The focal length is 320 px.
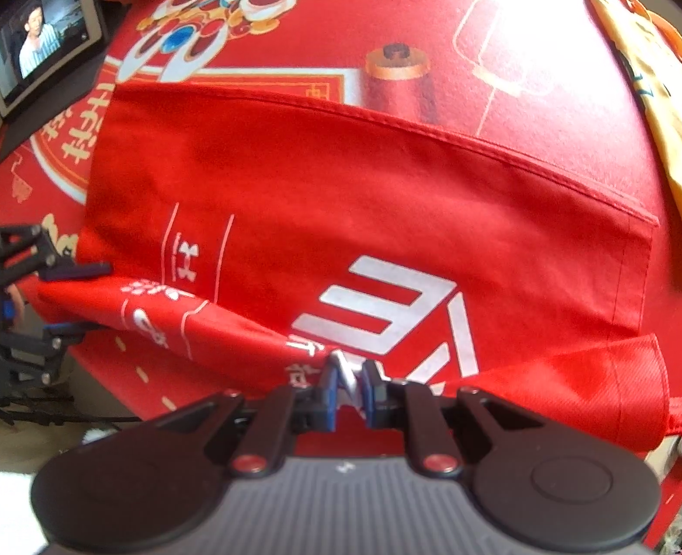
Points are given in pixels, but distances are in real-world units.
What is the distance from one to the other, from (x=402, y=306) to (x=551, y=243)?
0.295ft

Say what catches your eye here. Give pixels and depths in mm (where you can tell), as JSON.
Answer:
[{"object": "bag", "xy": [341, 205], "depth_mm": 145}, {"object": "tablet", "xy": [41, 53]}]

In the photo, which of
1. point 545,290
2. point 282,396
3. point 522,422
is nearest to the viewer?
point 522,422

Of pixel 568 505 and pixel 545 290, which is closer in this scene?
pixel 568 505

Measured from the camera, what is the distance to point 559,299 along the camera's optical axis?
0.141 meters

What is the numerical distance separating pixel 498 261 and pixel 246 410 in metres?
0.131

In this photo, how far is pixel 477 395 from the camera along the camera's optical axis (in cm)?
8.1

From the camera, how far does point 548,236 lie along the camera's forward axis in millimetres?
145

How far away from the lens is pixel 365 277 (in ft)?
0.481

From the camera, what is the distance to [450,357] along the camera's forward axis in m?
0.146

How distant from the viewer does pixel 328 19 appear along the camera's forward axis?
16.6 cm

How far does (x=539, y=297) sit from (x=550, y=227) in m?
0.039

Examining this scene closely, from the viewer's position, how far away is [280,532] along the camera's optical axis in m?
0.035

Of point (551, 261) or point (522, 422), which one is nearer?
point (522, 422)

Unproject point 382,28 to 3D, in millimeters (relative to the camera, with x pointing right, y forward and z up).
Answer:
(26, 163, 164)

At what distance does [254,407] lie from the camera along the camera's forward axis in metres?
0.081

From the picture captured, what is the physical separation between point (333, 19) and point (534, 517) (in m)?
0.253

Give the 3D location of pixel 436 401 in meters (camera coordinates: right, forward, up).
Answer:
(0.026, 0.081, -0.034)
